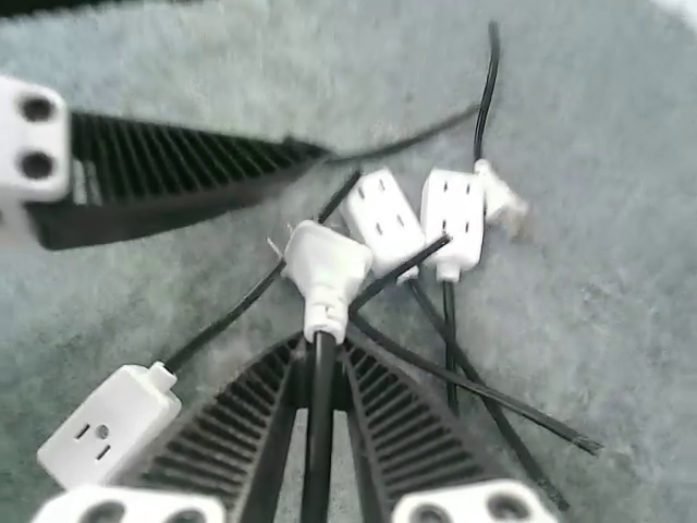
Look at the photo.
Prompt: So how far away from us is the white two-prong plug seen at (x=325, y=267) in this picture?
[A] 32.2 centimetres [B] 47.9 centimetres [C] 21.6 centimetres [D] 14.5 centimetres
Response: D

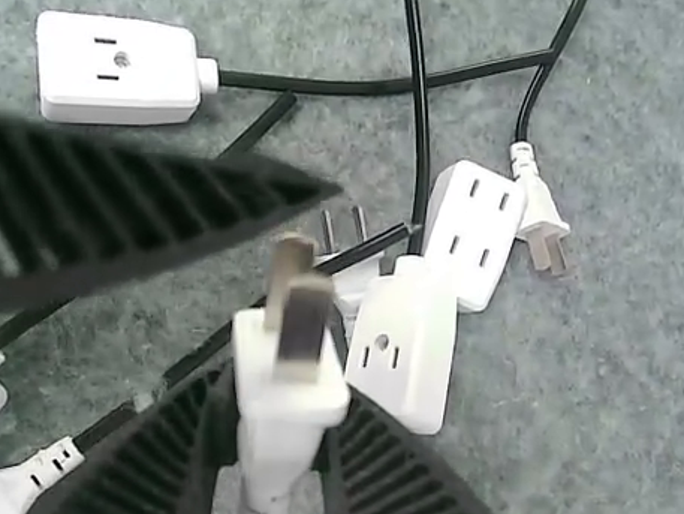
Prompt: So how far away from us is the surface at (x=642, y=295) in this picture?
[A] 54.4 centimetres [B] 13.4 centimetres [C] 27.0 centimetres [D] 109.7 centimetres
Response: C

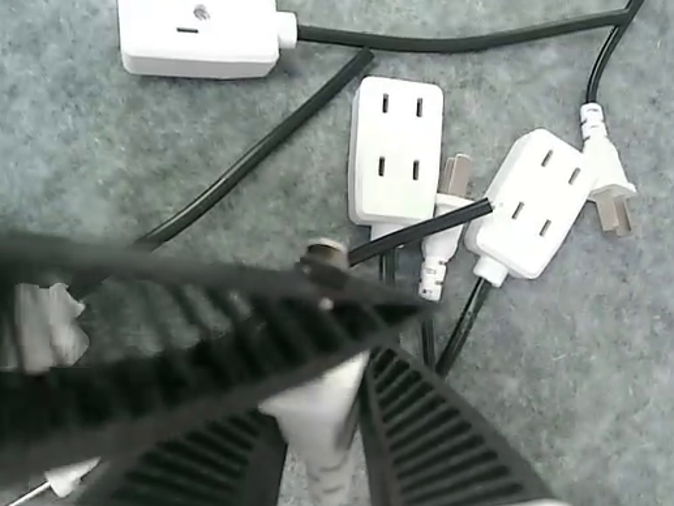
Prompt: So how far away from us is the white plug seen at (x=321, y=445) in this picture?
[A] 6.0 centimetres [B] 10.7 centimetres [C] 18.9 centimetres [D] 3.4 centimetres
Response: B

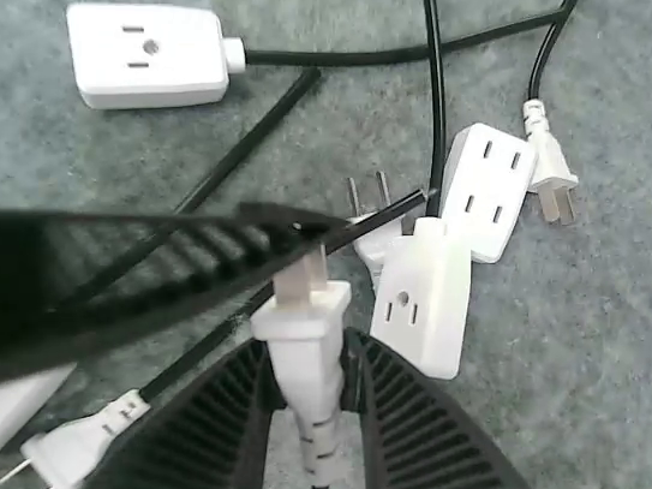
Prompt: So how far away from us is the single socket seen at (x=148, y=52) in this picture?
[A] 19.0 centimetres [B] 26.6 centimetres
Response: A

